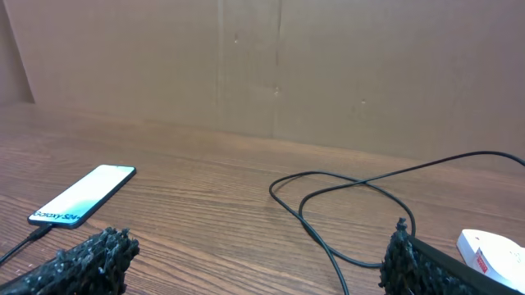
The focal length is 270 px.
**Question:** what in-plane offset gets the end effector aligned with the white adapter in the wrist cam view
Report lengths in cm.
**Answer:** It needs 25.0 cm right and 15.3 cm down.

